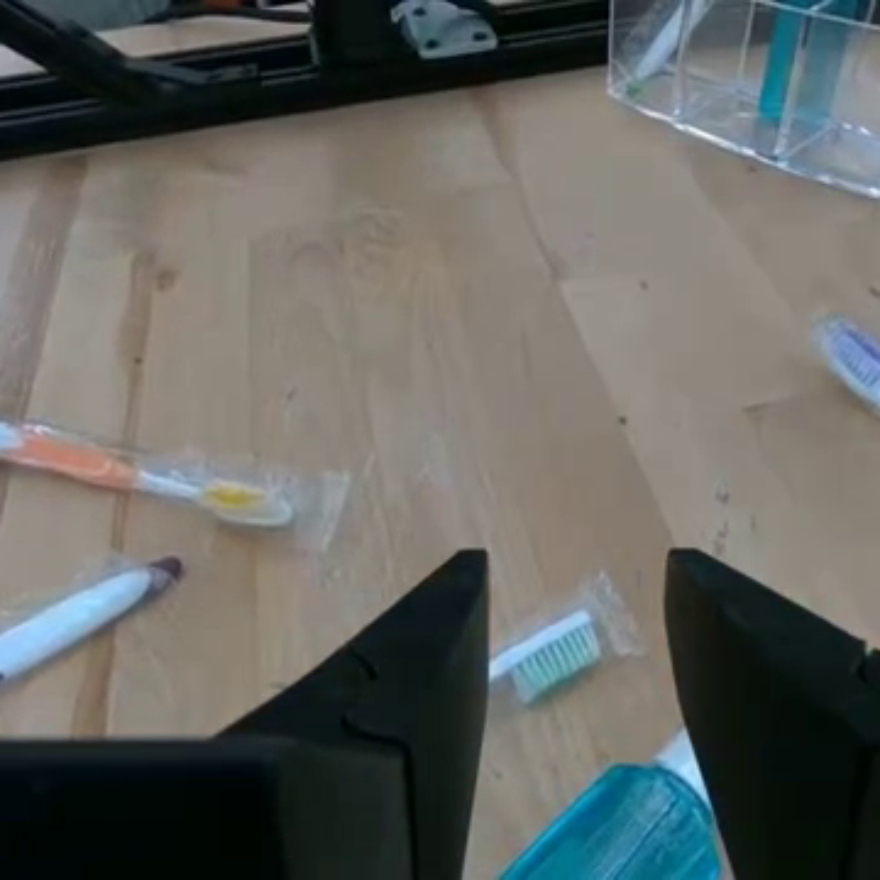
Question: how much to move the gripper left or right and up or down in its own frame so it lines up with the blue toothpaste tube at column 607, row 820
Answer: right: 1.5 cm; down: 10.0 cm

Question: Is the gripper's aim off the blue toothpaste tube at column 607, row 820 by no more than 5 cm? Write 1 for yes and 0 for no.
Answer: 0

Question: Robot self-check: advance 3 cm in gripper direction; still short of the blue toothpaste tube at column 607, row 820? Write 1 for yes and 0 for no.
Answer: 1

